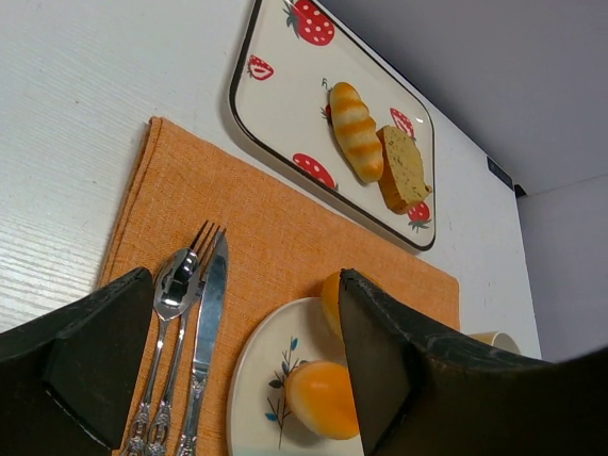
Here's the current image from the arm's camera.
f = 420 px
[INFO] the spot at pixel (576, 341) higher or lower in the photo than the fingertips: Lower.
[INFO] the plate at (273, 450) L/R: Right.
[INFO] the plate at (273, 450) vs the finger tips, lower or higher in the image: Lower.
